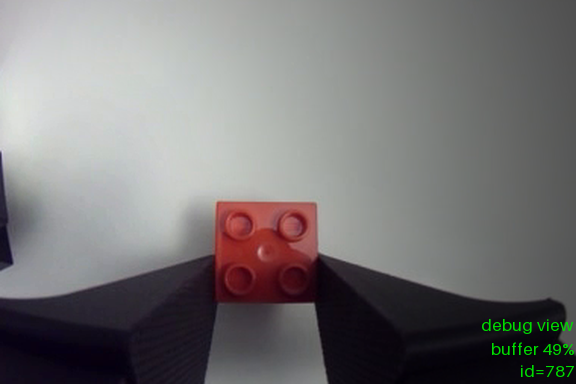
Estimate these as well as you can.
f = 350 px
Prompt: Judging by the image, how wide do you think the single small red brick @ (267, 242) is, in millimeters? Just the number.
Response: 33

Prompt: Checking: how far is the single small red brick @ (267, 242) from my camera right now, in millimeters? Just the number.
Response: 108

